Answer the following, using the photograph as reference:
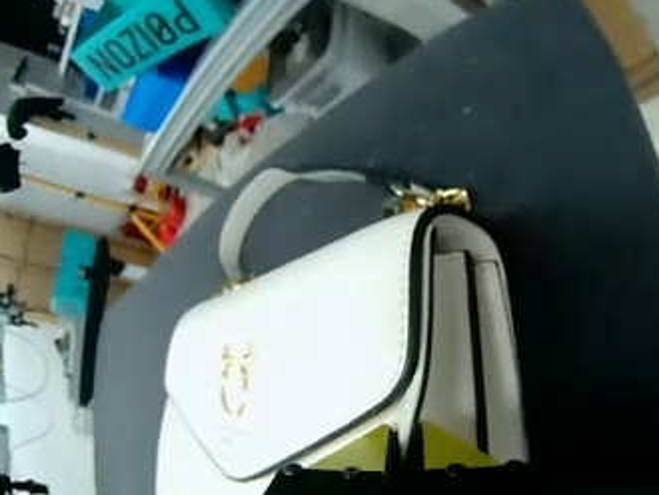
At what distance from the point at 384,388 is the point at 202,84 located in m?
0.891

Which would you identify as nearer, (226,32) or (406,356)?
(406,356)

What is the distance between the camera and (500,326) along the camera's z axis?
0.121m

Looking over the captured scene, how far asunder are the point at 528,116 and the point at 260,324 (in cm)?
14.4

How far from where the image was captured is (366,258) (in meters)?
0.145

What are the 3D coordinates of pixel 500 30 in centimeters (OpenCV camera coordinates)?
(7.8, -10.7, 17.4)

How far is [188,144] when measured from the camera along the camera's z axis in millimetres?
3065

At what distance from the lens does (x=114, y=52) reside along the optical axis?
0.749m

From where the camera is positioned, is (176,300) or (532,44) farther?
(176,300)

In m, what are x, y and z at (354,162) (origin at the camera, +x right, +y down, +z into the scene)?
(0.013, -0.048, 0.237)

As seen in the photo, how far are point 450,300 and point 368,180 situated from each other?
0.109m

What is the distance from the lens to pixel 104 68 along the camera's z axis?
78.4 cm

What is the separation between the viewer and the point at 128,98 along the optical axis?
924mm

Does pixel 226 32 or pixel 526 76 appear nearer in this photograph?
pixel 526 76

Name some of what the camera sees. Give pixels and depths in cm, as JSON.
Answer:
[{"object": "bag", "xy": [312, 368], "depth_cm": 15.2}, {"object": "strap", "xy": [264, 190], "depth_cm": 31.3}]

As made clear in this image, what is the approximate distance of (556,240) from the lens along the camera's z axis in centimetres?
12.9

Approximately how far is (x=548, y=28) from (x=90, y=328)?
1813mm

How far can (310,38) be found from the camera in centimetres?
122.8
